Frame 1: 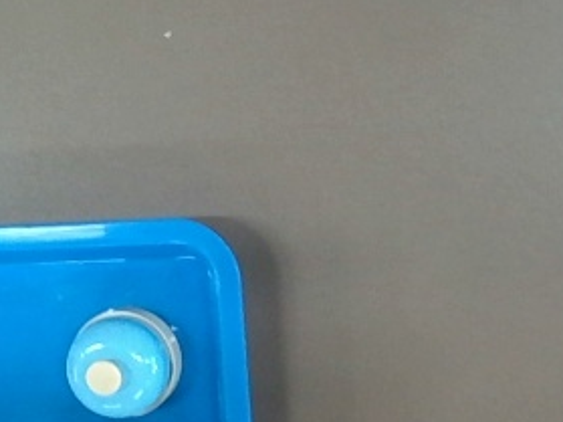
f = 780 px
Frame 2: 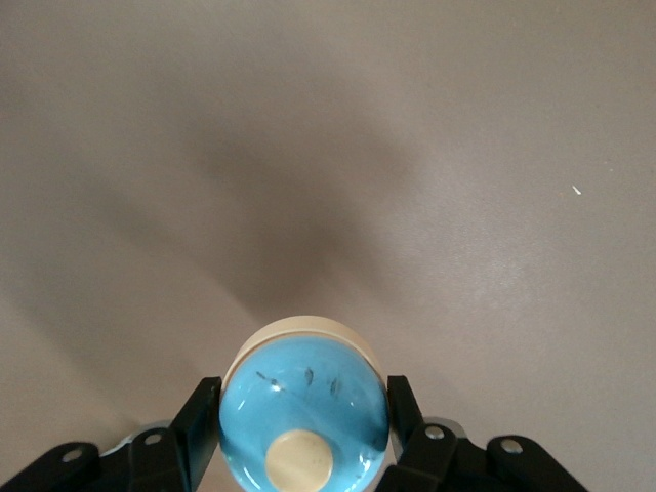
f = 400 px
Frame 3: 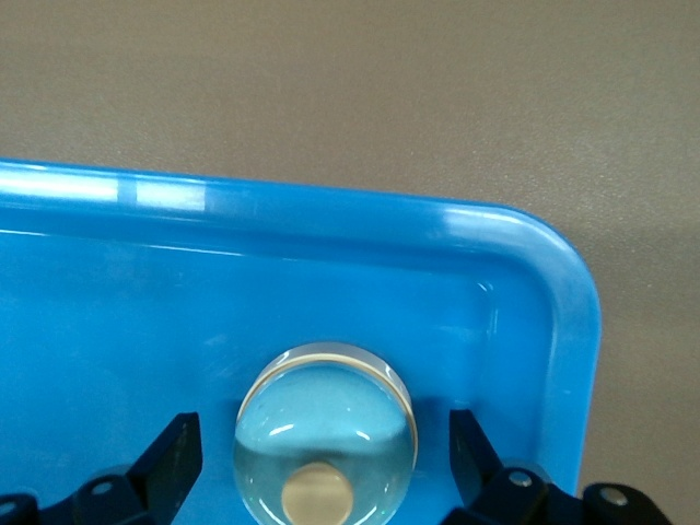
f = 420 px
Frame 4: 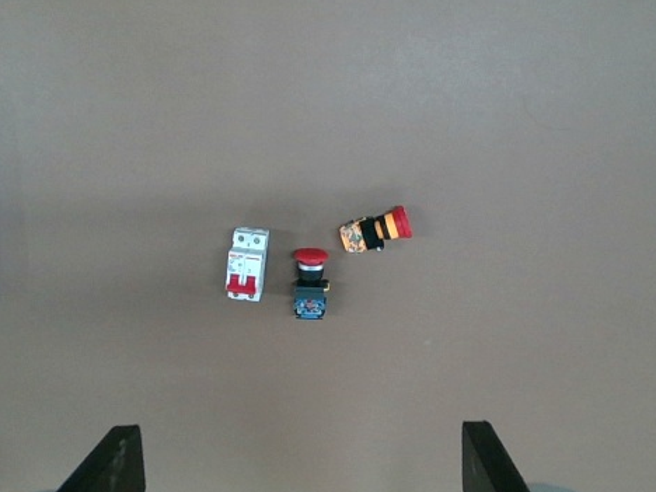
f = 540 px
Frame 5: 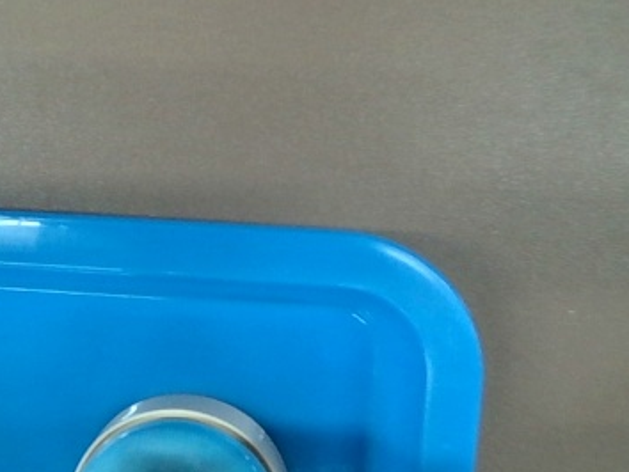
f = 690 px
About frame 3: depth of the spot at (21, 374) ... 0.160 m
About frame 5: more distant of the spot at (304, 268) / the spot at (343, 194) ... The spot at (343, 194)
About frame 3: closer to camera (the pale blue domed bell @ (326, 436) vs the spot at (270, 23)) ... The pale blue domed bell @ (326, 436)
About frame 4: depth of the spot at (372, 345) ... 0.666 m
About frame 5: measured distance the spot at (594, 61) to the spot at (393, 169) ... 0.062 m
